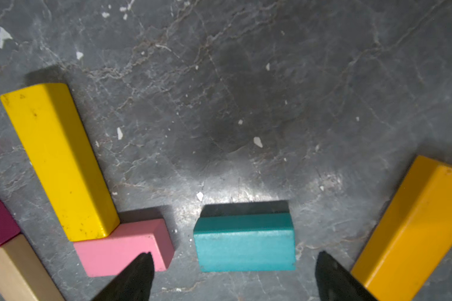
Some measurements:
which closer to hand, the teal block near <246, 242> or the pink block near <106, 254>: the teal block
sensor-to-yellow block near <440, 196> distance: 100 mm
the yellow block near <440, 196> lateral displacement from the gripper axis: right 100 mm
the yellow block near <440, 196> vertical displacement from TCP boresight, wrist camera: up 23 mm
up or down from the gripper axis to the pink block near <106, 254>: down
